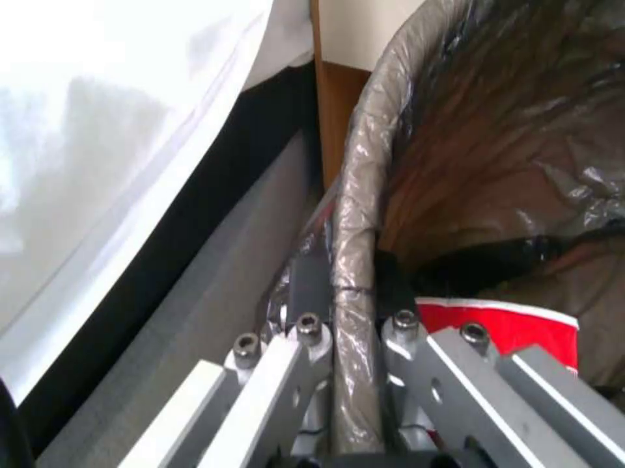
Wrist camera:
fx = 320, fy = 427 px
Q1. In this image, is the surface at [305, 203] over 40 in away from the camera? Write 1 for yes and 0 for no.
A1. 0

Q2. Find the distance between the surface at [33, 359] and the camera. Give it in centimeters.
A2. About 23.5 cm from the camera.

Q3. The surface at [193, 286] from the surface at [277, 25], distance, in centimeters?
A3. About 29.1 cm, straight-line.

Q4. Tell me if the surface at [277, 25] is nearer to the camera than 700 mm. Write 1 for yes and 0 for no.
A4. 1

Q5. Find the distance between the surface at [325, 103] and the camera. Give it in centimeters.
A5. I'd estimate 57.2 cm.

